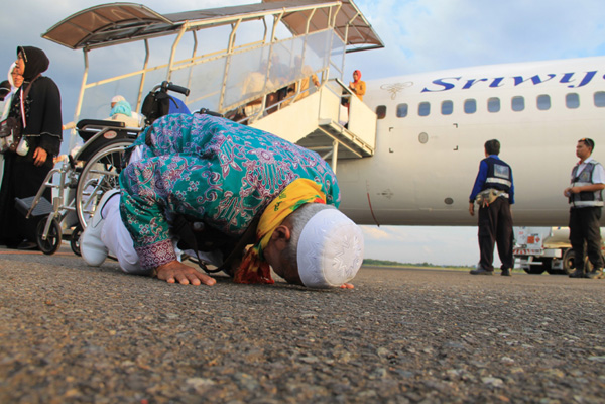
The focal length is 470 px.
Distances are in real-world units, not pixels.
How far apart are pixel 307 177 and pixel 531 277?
209 inches

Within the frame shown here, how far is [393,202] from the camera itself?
8.36 metres

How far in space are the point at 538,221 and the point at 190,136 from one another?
7.63 meters

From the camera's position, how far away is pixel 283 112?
6.82 metres

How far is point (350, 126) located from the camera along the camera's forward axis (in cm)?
780

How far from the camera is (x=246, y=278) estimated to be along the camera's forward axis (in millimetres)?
2080

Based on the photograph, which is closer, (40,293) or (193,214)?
(40,293)

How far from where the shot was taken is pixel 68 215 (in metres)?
3.81

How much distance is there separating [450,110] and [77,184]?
20.7 ft

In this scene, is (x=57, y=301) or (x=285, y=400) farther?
(x=57, y=301)

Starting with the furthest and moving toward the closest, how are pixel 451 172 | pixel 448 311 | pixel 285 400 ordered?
pixel 451 172 > pixel 448 311 > pixel 285 400

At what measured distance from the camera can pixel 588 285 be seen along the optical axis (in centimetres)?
385

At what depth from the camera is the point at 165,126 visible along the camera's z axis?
221 centimetres

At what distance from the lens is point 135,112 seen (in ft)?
17.6

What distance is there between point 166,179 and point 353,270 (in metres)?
0.80

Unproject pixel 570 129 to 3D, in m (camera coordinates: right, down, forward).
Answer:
(4.19, -1.13, 7.39)

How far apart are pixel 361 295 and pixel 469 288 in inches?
47.7

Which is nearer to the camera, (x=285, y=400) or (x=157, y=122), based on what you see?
(x=285, y=400)

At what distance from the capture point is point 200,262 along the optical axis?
2.27m

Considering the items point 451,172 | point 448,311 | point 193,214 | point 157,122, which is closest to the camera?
point 448,311

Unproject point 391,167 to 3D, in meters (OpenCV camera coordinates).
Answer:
(1.56, -0.61, 8.26)

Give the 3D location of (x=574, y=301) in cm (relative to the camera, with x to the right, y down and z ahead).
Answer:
(128, 47, 222)

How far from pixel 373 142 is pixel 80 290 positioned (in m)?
7.34
